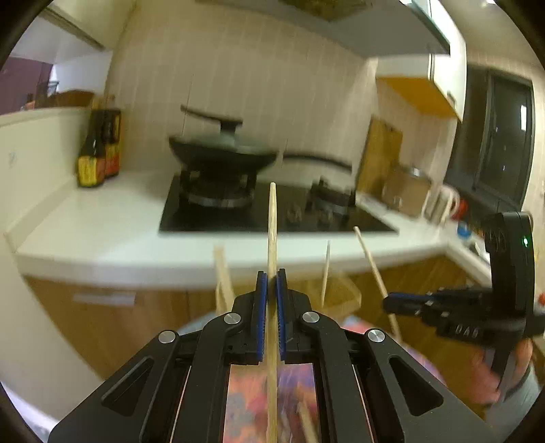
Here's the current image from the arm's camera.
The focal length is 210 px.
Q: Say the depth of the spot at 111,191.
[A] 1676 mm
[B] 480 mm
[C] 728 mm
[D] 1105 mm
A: B
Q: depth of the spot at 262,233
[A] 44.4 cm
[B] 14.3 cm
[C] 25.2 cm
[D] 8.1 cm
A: A
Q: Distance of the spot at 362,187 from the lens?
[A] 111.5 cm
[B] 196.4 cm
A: A
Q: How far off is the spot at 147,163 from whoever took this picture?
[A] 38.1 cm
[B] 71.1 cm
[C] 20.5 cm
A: B
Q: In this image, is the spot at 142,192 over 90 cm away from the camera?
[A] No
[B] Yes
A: A
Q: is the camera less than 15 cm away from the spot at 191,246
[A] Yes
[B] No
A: B
